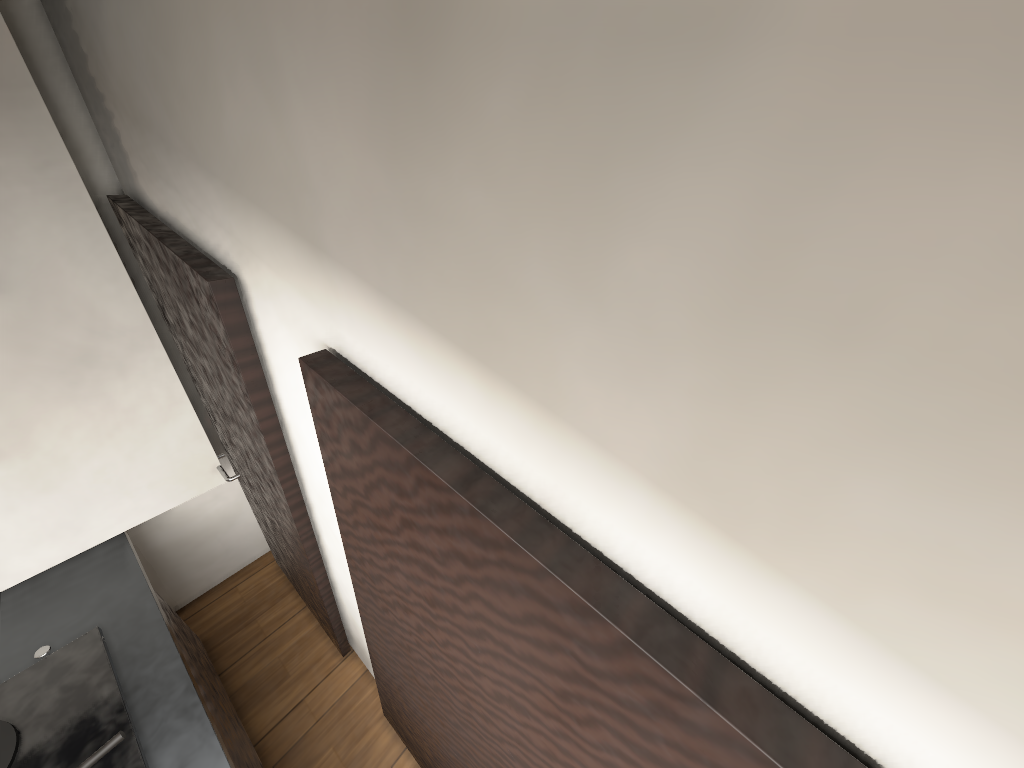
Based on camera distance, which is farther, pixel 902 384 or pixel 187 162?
pixel 187 162

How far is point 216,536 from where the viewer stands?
1.957 m

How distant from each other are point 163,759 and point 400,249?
152.1 cm

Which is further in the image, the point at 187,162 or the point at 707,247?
the point at 187,162

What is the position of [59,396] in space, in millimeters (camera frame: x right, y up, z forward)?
(-1344, -37, 1069)

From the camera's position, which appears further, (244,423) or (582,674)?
(244,423)

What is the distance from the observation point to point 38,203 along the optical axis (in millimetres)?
884

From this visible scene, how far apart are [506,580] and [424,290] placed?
0.335 m

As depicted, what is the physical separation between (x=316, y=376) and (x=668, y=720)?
0.572 meters

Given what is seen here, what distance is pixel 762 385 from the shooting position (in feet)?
0.717

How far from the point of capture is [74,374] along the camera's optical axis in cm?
107.2

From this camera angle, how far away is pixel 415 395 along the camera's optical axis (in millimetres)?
484

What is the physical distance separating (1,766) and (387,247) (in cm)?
165.6

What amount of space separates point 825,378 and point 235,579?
291.0 cm

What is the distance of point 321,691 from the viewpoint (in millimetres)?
1802

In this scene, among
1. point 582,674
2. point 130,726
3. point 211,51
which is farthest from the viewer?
point 130,726

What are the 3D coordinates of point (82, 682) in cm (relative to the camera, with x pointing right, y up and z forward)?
(-124.3, -86.4, 104.2)

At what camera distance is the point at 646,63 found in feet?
0.636

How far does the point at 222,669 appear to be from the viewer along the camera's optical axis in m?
1.815

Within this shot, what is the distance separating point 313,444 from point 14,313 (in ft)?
2.846

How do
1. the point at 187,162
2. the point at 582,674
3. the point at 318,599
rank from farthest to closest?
the point at 318,599
the point at 187,162
the point at 582,674

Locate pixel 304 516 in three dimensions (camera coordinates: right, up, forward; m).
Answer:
(-0.700, -0.447, 1.214)

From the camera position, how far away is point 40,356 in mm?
1003
